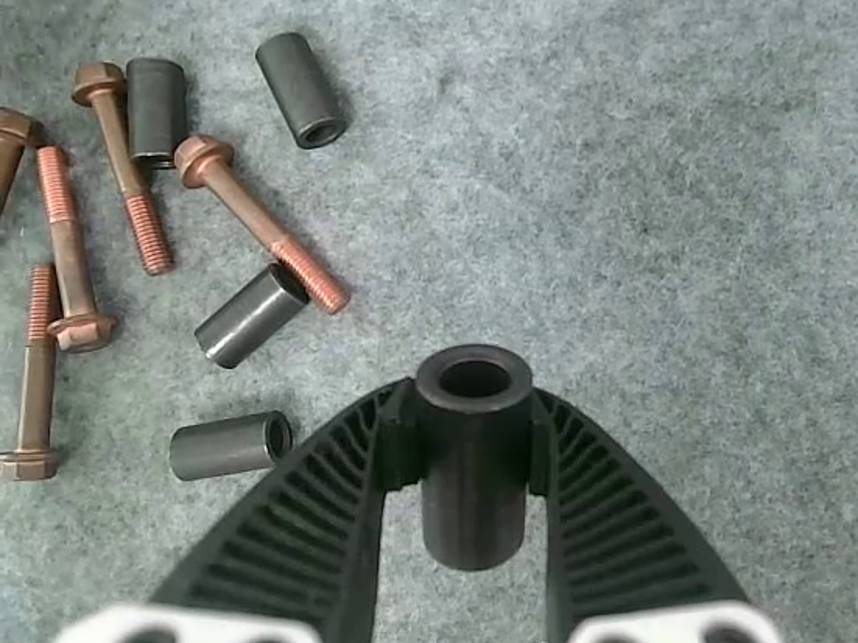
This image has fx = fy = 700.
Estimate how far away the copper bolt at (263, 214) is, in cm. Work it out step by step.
True size ≈ 7.3 cm
Edges: (182, 142), (348, 291)
Size in the image = √((348 − 182)² + (291 − 142)²) = 223 px
Distance = focal length × true size ÷ size in the image = 700 × 7.3 ÷ 223 = 22.9 cm
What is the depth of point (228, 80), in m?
0.250
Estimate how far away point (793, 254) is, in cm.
21.7
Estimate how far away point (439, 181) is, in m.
0.235
